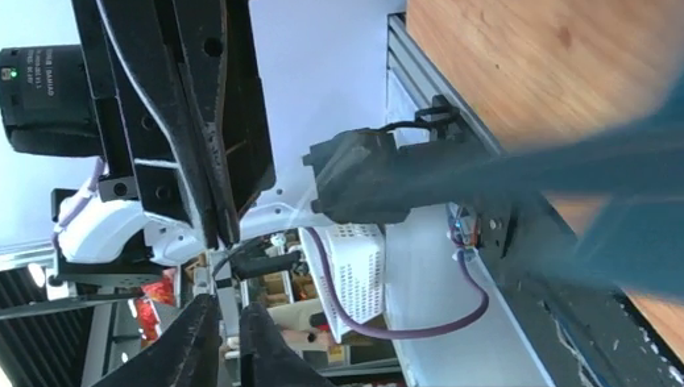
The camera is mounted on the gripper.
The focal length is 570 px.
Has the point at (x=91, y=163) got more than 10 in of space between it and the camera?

Yes

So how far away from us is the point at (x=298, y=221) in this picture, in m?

Approximately 0.552 m.

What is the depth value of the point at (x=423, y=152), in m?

0.549 m, roughly.

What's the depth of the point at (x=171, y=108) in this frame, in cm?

The point at (x=171, y=108) sits about 19.6 cm away.

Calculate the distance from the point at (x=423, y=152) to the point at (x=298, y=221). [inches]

The distance is about 5.3 in.

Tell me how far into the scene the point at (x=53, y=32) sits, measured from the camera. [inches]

That's 27.8 in.

